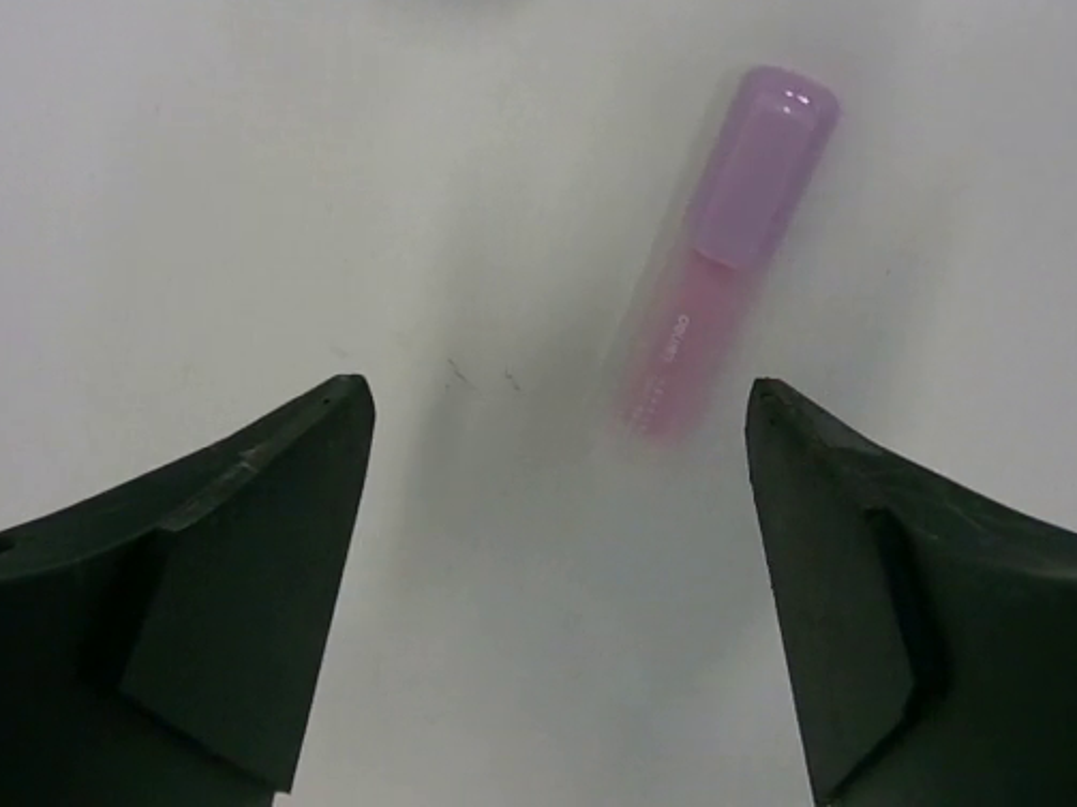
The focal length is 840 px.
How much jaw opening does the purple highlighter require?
0.023 metres

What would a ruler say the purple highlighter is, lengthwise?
0.106 metres

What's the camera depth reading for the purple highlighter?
0.197 metres

